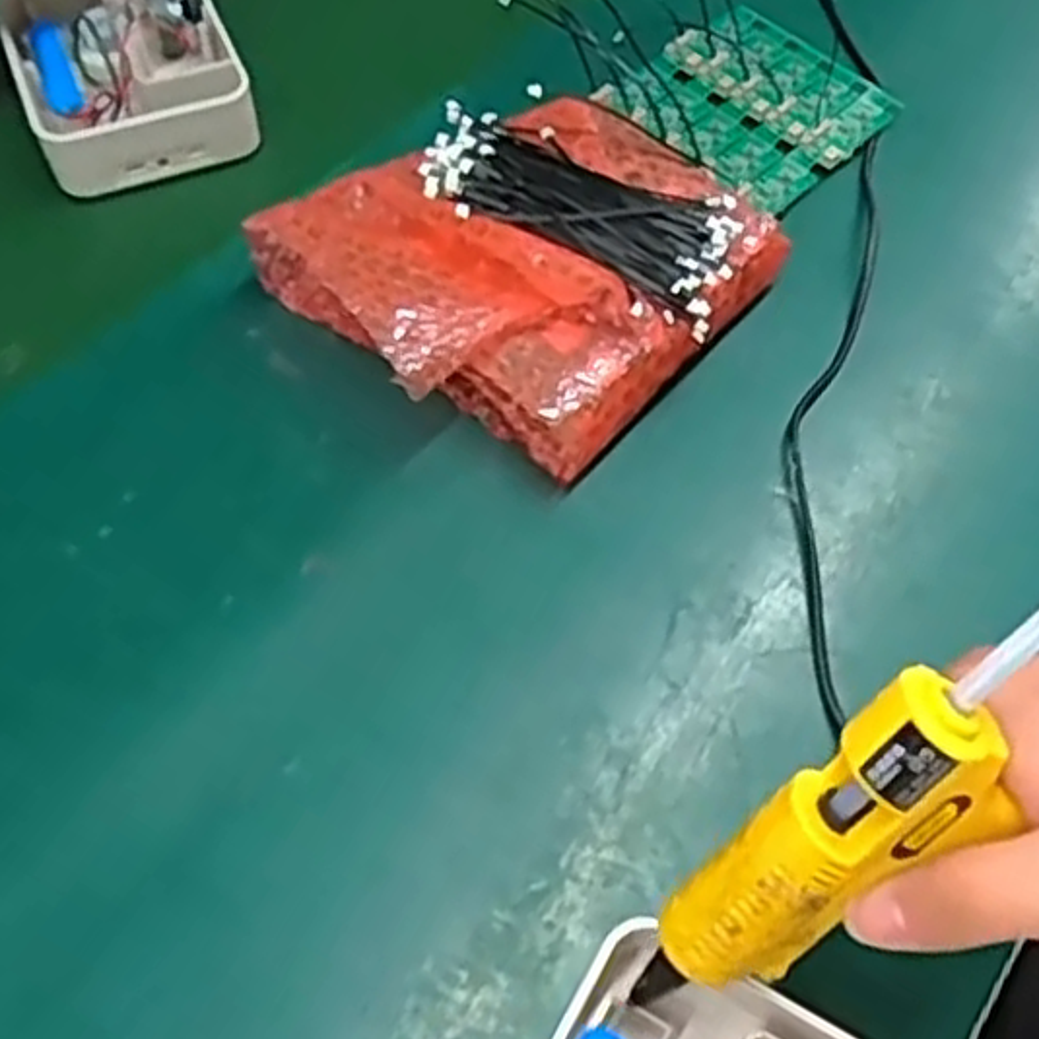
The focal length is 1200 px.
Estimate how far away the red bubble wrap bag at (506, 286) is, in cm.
54.9
